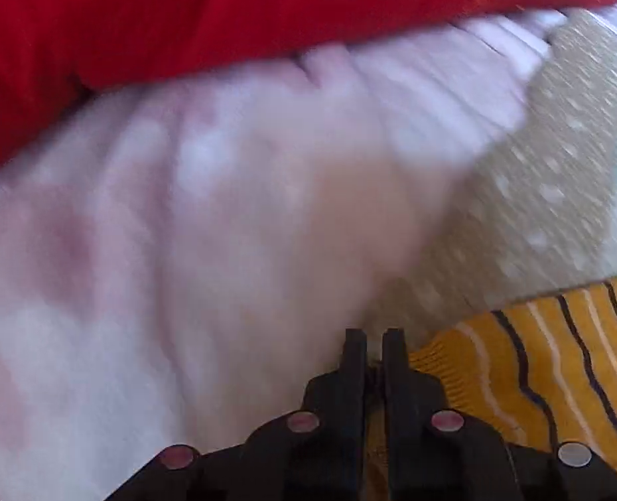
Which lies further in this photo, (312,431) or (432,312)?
(432,312)

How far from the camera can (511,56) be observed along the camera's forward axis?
0.839ft

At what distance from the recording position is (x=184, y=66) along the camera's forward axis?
6.91 inches

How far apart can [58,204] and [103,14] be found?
7.7 cm

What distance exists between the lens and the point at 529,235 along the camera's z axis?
0.566ft

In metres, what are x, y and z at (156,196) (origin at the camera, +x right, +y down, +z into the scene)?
(-0.062, -0.021, 0.157)

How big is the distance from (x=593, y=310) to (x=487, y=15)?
0.275m

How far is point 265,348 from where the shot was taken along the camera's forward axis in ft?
0.442

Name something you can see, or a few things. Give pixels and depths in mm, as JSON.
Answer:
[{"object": "soft white-and-pink blanket", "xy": [178, 221], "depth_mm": 153}]

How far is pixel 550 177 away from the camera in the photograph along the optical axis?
0.195 m

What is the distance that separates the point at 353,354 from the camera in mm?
105

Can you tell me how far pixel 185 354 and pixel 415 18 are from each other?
9.29 inches

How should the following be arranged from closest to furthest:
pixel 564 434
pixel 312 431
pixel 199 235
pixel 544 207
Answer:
pixel 312 431
pixel 564 434
pixel 199 235
pixel 544 207

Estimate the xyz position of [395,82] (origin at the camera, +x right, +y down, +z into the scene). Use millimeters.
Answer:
(48, -96, 215)

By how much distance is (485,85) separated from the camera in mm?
228

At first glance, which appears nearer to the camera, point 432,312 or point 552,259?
point 432,312

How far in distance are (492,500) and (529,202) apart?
16.9 centimetres

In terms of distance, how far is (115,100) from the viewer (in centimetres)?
17.2
